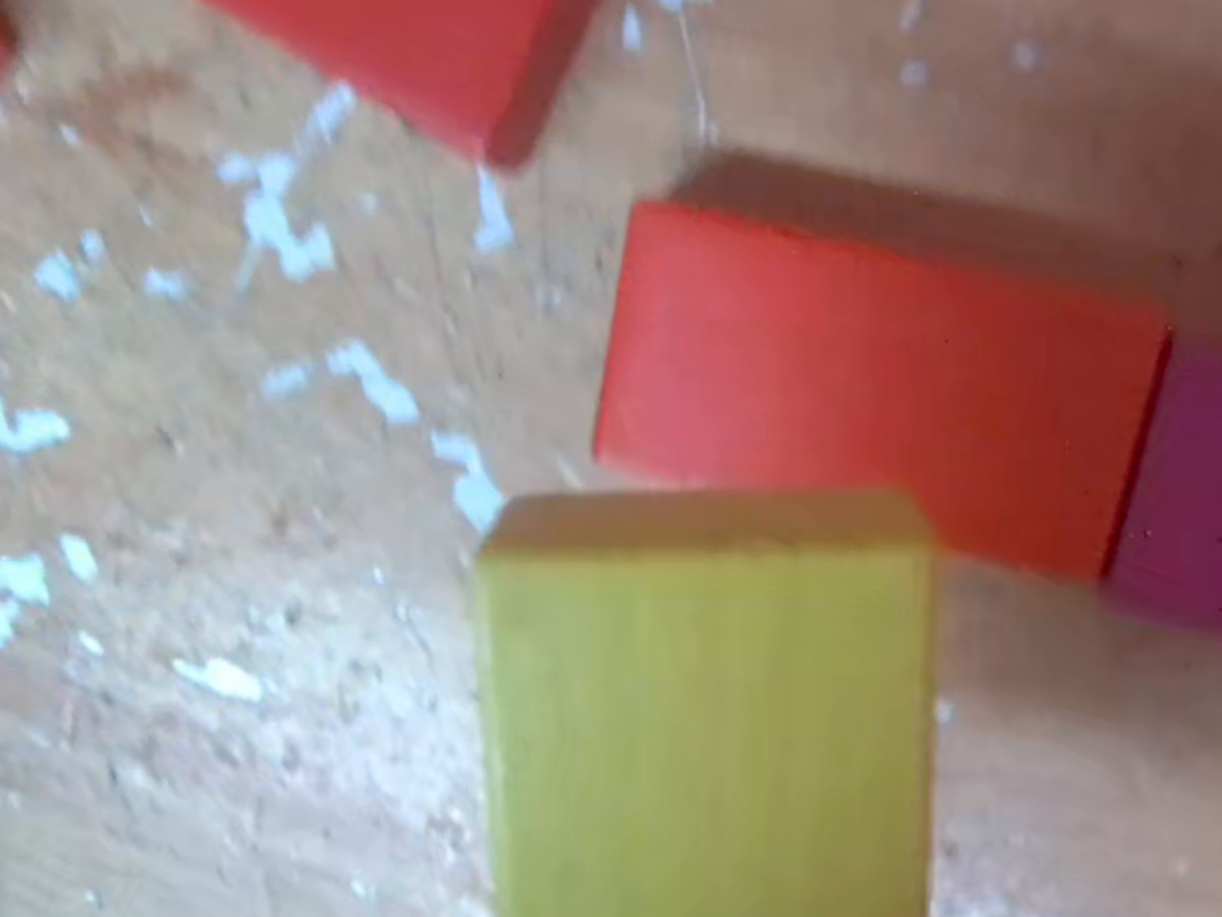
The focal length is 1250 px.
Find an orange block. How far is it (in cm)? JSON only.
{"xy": [808, 360], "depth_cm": 13.6}
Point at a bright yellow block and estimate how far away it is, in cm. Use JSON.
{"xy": [710, 638], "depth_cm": 7.6}
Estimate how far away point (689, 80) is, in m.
0.147
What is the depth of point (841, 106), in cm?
14.5
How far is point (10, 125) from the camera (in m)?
0.161
